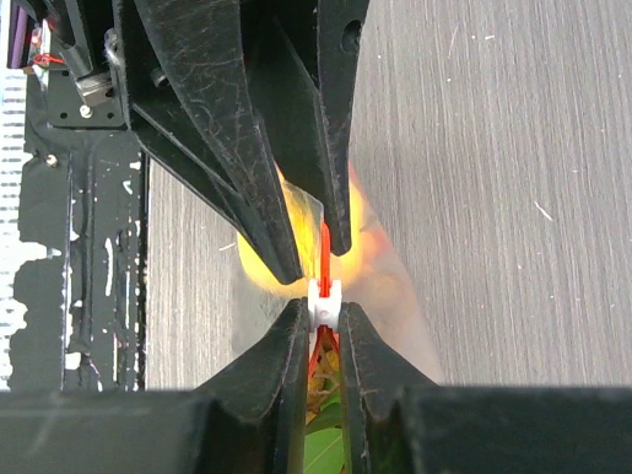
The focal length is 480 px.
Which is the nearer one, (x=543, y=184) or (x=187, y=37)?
(x=187, y=37)

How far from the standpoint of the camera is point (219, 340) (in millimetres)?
420

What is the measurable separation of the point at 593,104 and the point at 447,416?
0.552m

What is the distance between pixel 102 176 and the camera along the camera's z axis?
1.428 feet

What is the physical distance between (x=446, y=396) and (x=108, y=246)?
435mm

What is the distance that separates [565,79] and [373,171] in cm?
22.8

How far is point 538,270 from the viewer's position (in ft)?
1.485

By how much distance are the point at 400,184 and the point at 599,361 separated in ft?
0.829

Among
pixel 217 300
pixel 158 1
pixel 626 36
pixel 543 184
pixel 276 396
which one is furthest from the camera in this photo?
pixel 626 36

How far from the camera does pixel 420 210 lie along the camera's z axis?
17.85 inches

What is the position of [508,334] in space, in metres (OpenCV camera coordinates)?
(0.180, 0.091, 0.440)

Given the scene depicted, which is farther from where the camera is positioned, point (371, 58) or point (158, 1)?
point (371, 58)

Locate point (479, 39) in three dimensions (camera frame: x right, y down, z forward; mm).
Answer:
(166, -200, 488)

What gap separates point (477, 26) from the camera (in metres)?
0.491

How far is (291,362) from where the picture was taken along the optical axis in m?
0.093

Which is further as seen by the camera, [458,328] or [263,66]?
[458,328]

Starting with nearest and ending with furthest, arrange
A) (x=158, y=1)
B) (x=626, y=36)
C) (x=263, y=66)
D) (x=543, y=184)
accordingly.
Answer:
1. (x=158, y=1)
2. (x=263, y=66)
3. (x=543, y=184)
4. (x=626, y=36)

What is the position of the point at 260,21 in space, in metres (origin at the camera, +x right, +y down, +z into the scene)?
(-0.017, -0.067, 0.152)

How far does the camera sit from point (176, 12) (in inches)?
3.93

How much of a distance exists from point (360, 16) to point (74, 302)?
0.374 meters

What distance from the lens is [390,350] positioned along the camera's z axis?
0.099 metres

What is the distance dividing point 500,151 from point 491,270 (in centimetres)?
11.8

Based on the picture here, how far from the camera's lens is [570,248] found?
45.9 cm
